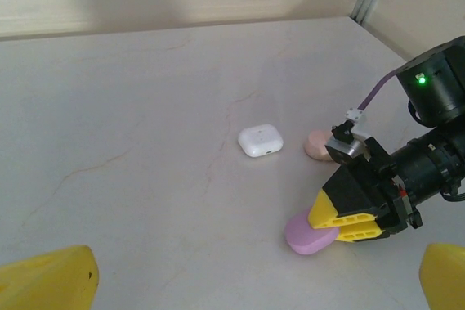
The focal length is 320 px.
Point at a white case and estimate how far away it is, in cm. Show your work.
Position in the image: (262, 140)
Edge pixels: (240, 145), (280, 135)
Apparent size = √((280 − 240)² + (145 − 135)²) = 41 px
Actual size ≈ 5.8 cm
Distance = focal length × actual size ÷ apparent size = 320 × 5.8 ÷ 41 = 45.3 cm
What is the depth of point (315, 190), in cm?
41.4
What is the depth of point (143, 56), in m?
0.537
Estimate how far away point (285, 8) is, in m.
0.753
